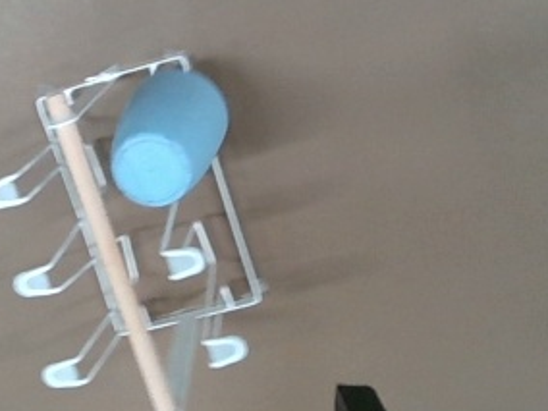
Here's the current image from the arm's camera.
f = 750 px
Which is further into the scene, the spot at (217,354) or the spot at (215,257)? The spot at (215,257).
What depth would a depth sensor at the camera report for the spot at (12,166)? 0.639 metres.
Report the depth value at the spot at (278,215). 0.658 metres.
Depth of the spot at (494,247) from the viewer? 0.670 metres.
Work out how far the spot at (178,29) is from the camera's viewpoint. 0.605 metres.
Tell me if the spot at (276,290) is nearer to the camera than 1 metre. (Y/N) Y.
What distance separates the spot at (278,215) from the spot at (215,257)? 0.068 metres.
